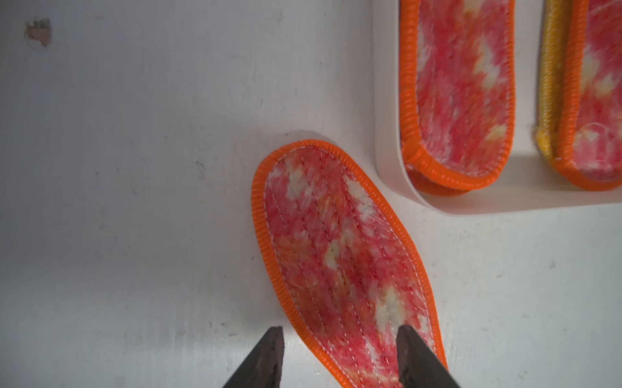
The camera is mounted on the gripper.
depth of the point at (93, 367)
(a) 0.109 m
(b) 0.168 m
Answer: a
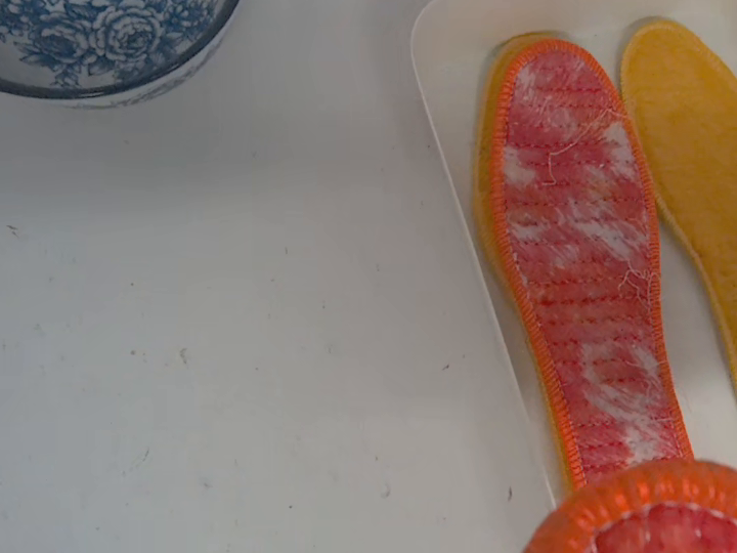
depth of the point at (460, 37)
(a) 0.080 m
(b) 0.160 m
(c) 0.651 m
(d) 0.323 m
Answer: d
